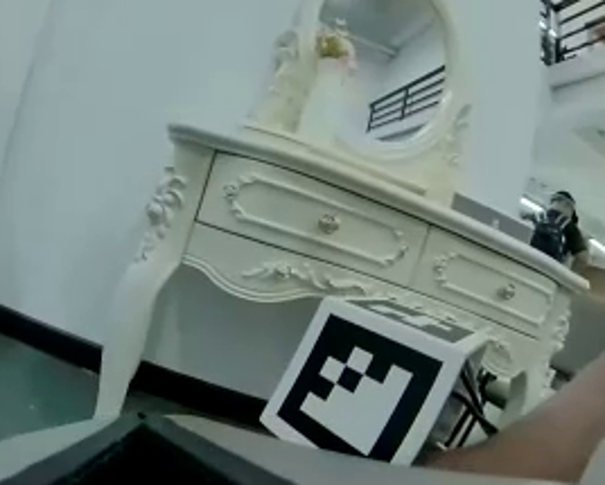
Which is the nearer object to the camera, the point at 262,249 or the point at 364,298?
the point at 262,249

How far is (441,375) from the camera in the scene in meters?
0.125

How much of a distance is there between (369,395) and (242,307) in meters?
0.936

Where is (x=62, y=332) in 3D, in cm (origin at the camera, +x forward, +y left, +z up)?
(87.4, 73.6, -30.5)

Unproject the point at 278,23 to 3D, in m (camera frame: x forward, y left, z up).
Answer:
(0.963, 0.023, 0.650)

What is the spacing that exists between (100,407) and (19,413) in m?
0.306

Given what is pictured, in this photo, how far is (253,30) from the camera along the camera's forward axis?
0.944 m

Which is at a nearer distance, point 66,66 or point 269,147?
point 269,147

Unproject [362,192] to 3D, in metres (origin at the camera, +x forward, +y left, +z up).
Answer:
(0.599, -0.099, 0.080)

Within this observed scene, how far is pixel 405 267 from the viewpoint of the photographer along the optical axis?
0.663 meters

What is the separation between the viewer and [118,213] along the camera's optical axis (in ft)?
2.925

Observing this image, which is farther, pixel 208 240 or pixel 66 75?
pixel 66 75

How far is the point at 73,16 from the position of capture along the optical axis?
0.771 metres

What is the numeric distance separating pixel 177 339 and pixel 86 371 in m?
0.326

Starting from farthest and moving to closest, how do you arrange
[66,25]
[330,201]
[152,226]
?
[66,25], [330,201], [152,226]

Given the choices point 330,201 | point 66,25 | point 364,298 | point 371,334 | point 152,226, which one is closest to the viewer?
point 371,334

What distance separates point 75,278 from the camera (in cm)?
87.7

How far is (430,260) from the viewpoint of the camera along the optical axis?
0.675 metres

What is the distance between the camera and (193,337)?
3.287ft

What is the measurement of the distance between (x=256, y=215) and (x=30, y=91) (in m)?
0.863

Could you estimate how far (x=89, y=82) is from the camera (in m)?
0.816

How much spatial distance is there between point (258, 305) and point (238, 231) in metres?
0.544

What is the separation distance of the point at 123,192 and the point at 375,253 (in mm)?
700
